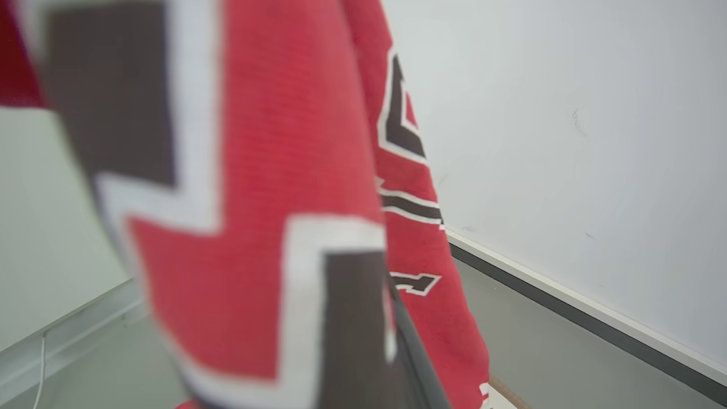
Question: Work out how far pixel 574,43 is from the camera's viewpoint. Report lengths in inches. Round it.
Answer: 16 inches

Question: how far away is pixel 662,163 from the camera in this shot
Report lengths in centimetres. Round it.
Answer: 40 centimetres

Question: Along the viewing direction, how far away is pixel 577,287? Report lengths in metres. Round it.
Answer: 0.58 metres

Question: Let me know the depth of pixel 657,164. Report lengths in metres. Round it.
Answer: 0.41 metres

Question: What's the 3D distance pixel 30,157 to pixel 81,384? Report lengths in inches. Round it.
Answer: 14 inches

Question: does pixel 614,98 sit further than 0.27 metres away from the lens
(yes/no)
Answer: Yes

